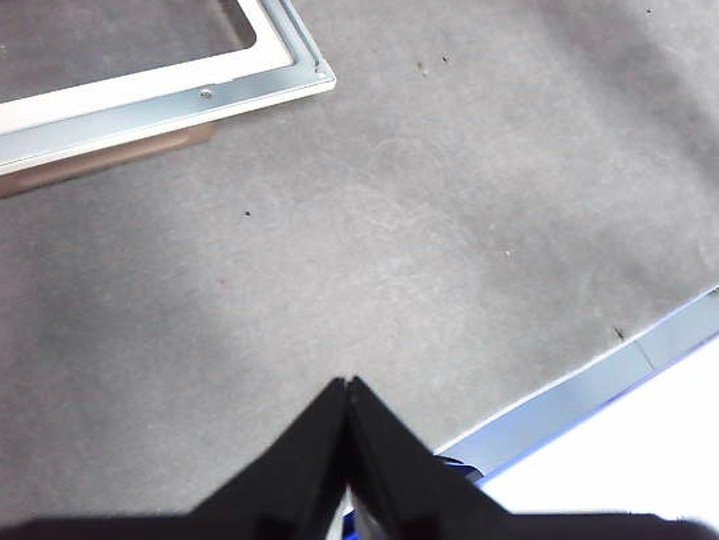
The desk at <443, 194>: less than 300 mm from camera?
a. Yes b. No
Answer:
b
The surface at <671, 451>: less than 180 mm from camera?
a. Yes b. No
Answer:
b
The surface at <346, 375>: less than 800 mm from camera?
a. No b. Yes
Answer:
b
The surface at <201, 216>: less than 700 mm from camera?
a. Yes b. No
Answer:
a
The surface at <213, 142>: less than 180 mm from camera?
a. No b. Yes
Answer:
a
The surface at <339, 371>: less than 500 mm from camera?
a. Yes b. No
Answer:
a
